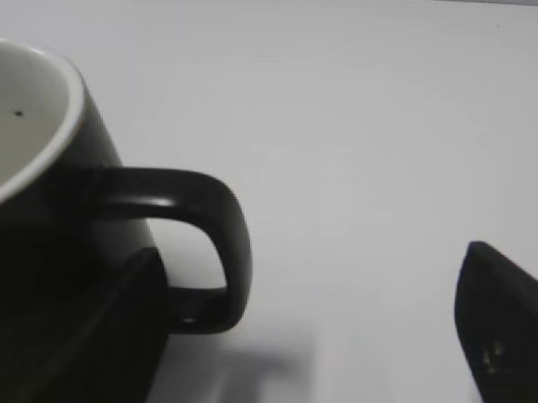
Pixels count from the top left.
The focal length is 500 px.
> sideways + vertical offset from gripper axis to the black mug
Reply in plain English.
Roughly 5.2 centimeters to the left and 0.9 centimeters up.
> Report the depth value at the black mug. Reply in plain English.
It's about 11.1 centimeters away.
